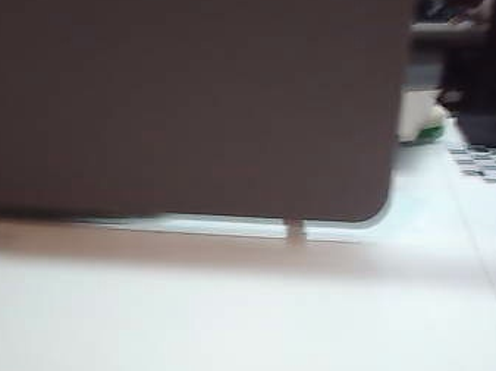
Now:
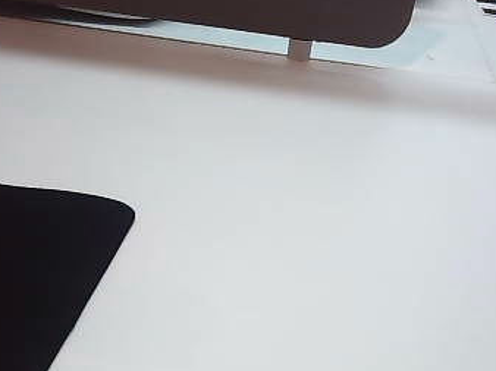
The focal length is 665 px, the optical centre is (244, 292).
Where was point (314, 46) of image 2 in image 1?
[308, 227]
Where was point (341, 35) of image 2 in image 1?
[330, 214]
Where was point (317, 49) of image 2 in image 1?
[311, 230]
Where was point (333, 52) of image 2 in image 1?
[326, 231]
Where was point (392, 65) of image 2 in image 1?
[380, 238]
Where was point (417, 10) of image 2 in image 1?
[402, 180]
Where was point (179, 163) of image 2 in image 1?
[191, 357]
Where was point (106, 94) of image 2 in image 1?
[126, 293]
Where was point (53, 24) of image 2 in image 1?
[79, 227]
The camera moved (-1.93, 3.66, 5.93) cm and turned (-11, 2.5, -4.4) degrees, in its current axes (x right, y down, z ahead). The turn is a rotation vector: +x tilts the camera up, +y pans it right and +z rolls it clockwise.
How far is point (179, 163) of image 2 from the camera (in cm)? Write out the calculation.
In image 1: (191, 357)
Lens distortion: small
Without the rotation = (191, 357) rotated by (11, -2.5, 4.4) degrees = (162, 224)
Disparity in y = 224 - 163 = 61 px
Pixels from centre = 224 - 292 = -68 px
Depth = (focal length * move down - pixels from centre * move ahead) / disparity = (665 * 3.66 - (-68) * 5.93) / 61 = (2433.9 - (-403.24)) / 61 = 2837.14 / 61 = 46.5 cm
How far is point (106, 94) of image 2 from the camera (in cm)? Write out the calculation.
In image 1: (126, 293)
Lens distortion: small
Without the rotation = (126, 293) rotated by (11, -2.5, 4.4) degrees = (98, 153)
Disparity in y = 153 - 94 = 59 px
Pixels from centre = 153 - 292 = -139 px
Depth = (focal length * move down - pixels from centre * move ahead) / disparity = (665 * 3.66 - (-139) * 5.93) / 59 = (2433.9 - (-824.27)) / 59 = 3258.17 / 59 = 55.2 cm
